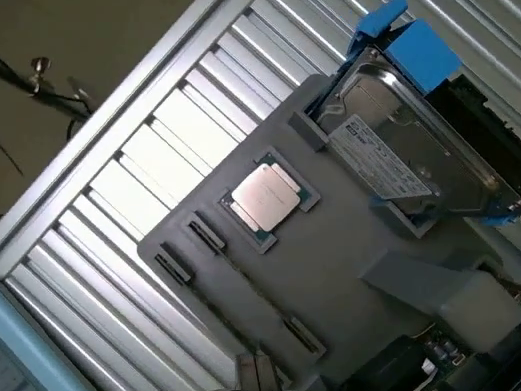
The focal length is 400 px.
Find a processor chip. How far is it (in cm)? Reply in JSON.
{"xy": [267, 196], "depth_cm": 30.2}
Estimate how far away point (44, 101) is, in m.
0.552
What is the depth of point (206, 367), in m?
0.330
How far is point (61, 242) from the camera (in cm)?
33.3
